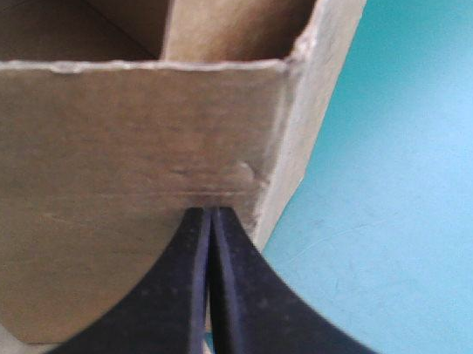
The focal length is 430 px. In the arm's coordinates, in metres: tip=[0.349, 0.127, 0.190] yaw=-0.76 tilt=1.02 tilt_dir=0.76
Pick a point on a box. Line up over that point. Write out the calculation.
Box: at (121, 82)
Going straight down, the gripper lands at: (187, 336)
Gap right in the image ≈ -0.023 m
Gap up in the image ≈ 0.011 m
Image right, in the arm's axes = (cos(yaw), sin(yaw)) = (cos(-0.76), sin(-0.76)) = (0.725, -0.689)
Image up, in the arm's axes = (-sin(yaw), cos(yaw)) = (0.689, 0.725)
Move = gap right × image right + gap up × image up = -0.023 × (0.725, -0.689) + 0.011 × (0.689, 0.725) = (-0.009, 0.024) m
Goal = tip + move = (0.349, 0.127) + (-0.009, 0.024) = (0.340, 0.151) m
Length of the move = √((-0.009)² + 0.024²) = 0.026 m
Lined up already (within 0.02 m)? 0.026 ≥ 0.02, so no
